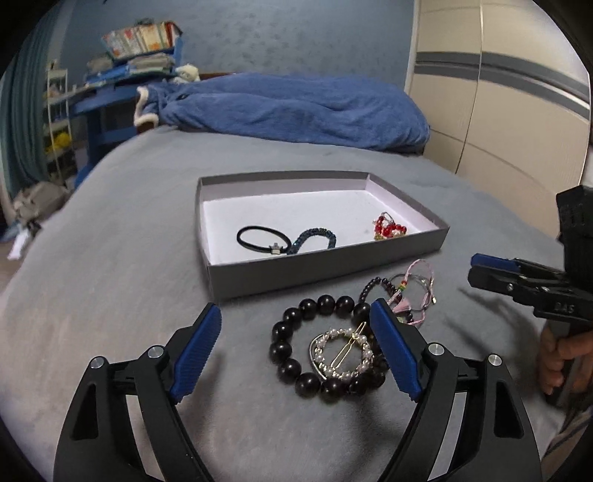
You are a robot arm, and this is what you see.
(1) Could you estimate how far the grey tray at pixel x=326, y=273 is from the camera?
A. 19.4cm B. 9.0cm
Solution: A.
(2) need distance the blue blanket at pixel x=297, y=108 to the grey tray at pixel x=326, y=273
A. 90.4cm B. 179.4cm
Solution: A.
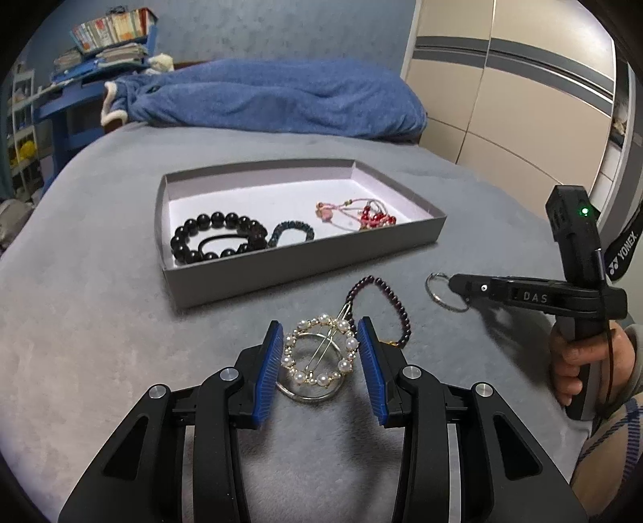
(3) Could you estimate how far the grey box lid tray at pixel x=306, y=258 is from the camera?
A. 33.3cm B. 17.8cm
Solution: B.
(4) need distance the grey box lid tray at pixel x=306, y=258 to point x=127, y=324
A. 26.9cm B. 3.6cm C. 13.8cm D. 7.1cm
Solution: C.
